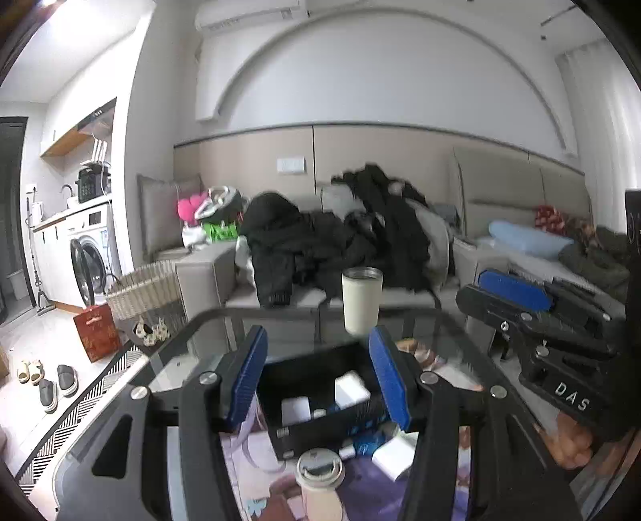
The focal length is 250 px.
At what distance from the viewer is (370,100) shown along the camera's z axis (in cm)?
134.6

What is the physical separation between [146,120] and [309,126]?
3.609 feet

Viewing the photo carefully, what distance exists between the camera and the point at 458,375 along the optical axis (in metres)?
0.352

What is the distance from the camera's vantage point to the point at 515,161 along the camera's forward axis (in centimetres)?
124.3

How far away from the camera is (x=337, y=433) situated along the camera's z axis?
0.246 meters

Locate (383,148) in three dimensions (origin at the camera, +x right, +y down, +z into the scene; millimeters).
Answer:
(414, -754, 1410)

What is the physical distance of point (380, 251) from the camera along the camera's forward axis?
3.218 feet

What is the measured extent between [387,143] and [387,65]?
2.129 feet

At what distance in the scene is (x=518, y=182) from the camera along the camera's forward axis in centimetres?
125.6

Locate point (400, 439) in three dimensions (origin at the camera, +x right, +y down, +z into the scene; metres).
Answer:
(0.096, 0.204, 0.227)

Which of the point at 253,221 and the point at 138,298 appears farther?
the point at 253,221

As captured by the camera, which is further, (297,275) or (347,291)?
(297,275)

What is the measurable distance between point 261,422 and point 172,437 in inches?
5.38

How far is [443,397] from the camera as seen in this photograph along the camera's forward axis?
63 millimetres

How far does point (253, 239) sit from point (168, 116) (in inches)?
49.38

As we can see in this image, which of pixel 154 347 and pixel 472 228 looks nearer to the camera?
pixel 154 347

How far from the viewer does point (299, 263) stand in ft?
3.329
